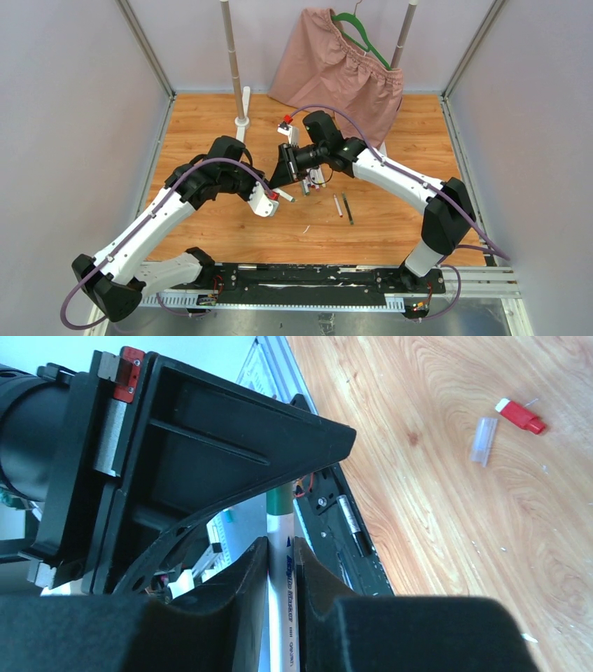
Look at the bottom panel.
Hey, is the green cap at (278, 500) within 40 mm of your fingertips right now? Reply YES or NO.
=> YES
